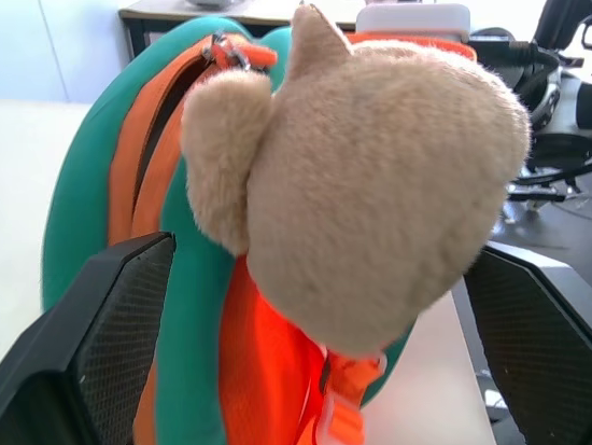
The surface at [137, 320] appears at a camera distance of 8 cm.
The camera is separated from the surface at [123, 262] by 8 cm.
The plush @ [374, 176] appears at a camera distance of 8 cm.
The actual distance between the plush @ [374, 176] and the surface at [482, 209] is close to 2 cm.
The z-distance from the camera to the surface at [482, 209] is 8 cm.
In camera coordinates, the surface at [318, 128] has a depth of 9 cm.
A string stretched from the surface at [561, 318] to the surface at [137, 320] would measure 7 cm.
